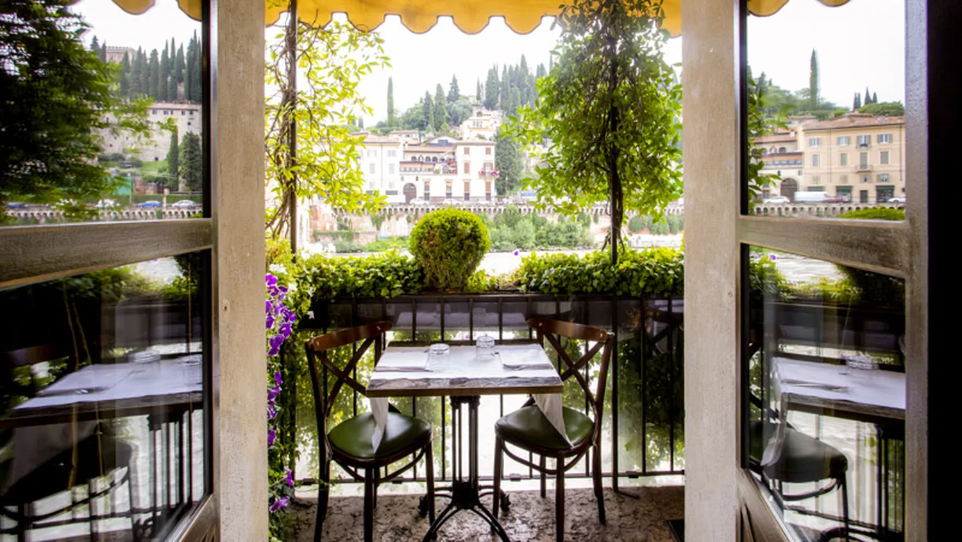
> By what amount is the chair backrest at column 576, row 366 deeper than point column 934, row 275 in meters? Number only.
1.86
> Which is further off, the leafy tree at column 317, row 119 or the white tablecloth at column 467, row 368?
leafy tree
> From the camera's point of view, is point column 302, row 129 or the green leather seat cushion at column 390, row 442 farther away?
point column 302, row 129
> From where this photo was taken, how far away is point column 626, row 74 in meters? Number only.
2.95
